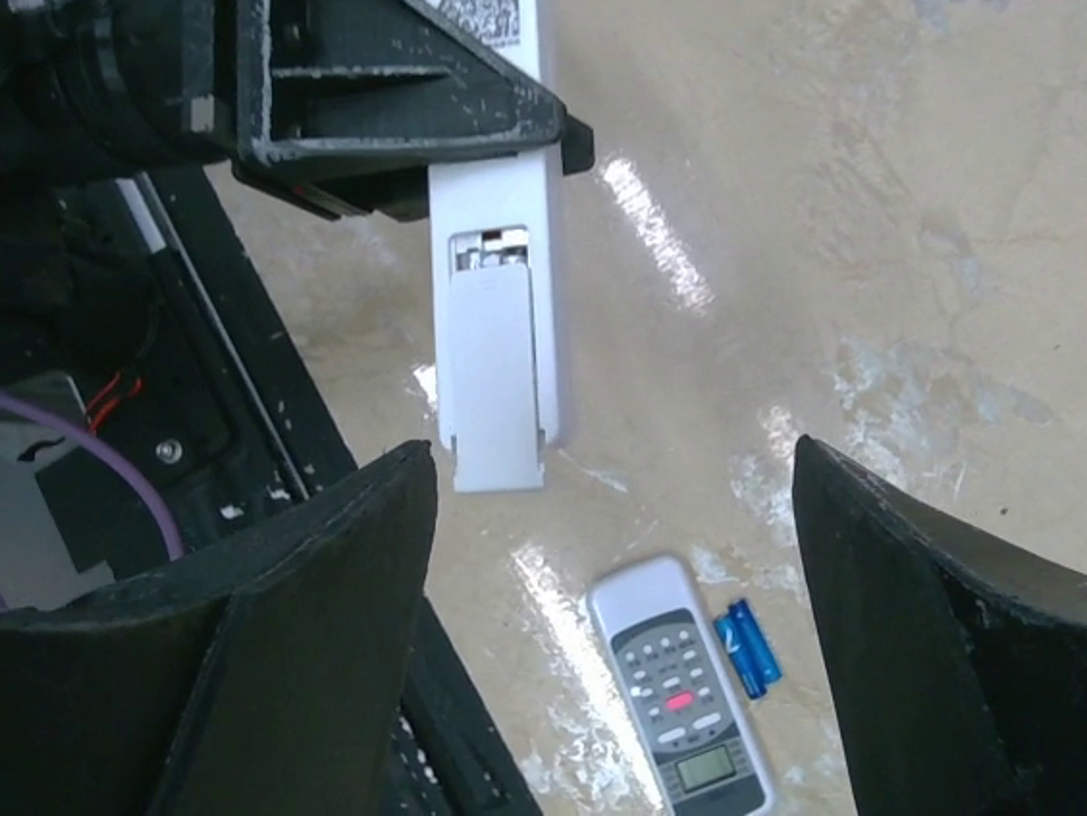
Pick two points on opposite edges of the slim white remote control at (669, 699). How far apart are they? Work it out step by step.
Physical size ≈ 5.1 cm
Endpoints: (633, 714), (728, 677)
Apparent size = √((728 − 633)² + (714 − 677)²) = 102 px
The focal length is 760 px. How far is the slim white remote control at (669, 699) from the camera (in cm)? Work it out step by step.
Depth = focal length × physical size / apparent size = 760 × 5.1 / 102 = 38.0 cm
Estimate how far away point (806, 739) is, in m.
0.384
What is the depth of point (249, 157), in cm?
20.3
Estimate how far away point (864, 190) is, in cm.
42.3
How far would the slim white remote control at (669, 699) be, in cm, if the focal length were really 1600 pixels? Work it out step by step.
Depth = focal length × physical size / apparent size = 1600 × 5.1 / 102 = 80.0 cm
